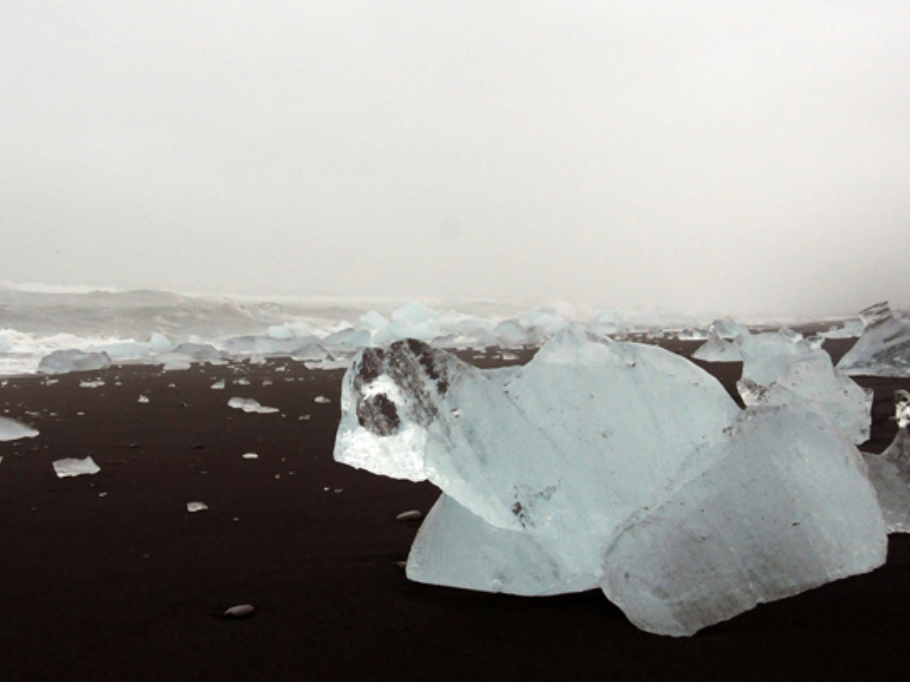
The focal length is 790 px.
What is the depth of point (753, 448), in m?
1.297
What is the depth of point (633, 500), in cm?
137.7
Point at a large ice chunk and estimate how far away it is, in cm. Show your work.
Position in the image: (537, 433)
Edges: (343, 420), (718, 443)
Span in pixels = √((718 − 343)² + (443 − 420)²) = 376 px
Actual span ≈ 70.0 cm
Depth = focal length × actual span / span in pixels = 790 × 70.0 / 376 = 147.1 cm
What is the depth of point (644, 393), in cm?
148.5
